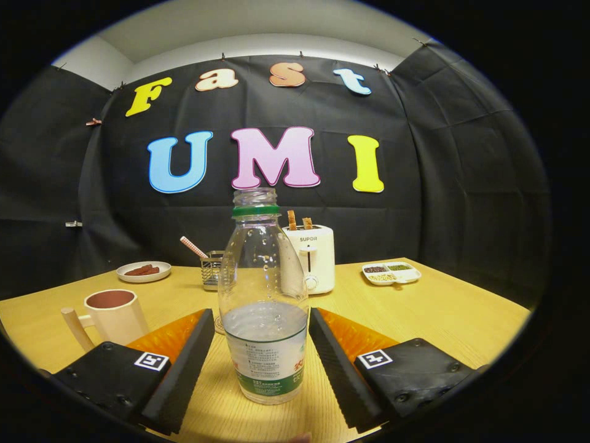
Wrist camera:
From the viewpoint of this photo, the white toaster located at (311, 258) is 40.4 centimetres away.
Taking pixel (353, 347) as the reference, pixel (264, 259) is farther away by 3.4 centimetres.
Along the camera's viewing axis, pixel (153, 248) is 73.0 centimetres out.
